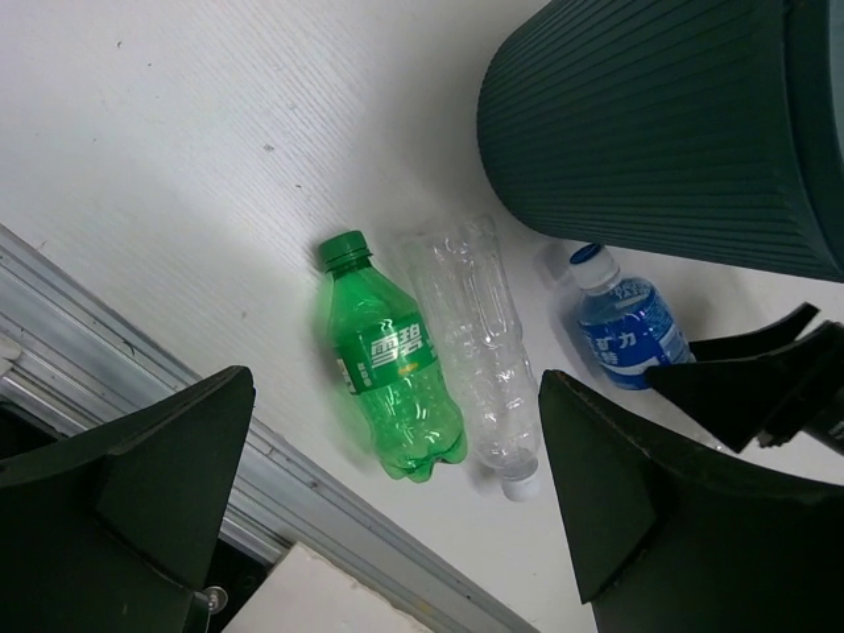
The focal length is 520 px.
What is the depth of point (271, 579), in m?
0.356
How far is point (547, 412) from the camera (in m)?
0.143
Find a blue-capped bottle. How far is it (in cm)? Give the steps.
Pixel: (625, 322)
Opposite edges: (584, 334), (658, 294)
Size in pixels = sqrt((658 - 584)^2 + (334 - 294)^2) = 84 px
Physical size ≈ 6.1 cm
Distance = focal length * physical size / size in pixels = 520 * 6.1 / 84 = 37.8 cm
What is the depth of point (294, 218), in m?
0.329
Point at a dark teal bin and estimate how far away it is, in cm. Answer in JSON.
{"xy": [663, 125], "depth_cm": 20.5}
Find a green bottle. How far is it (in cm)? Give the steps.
Pixel: (383, 343)
Opposite edges: (338, 237), (432, 470)
Size in pixels = sqrt((432 - 338)^2 + (470 - 237)^2) = 251 px
Physical size ≈ 15.8 cm
Distance = focal length * physical size / size in pixels = 520 * 15.8 / 251 = 32.7 cm
